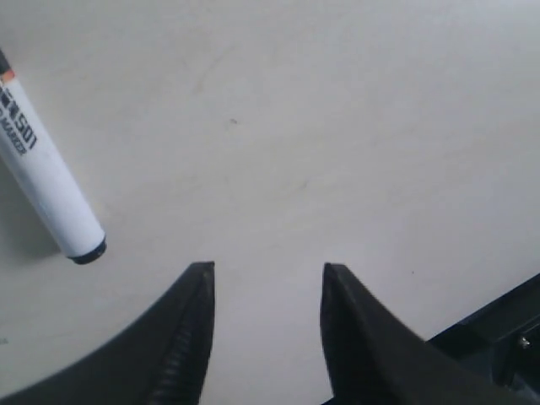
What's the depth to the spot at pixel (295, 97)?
I'd say 0.173 meters.
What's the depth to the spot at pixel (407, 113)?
I'd say 0.205 meters.
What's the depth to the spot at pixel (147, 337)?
I'd say 0.077 meters.
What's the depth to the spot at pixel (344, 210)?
I'd say 0.219 meters.
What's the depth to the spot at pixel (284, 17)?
I'd say 0.155 meters.
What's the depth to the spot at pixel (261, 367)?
I'd say 0.252 meters.
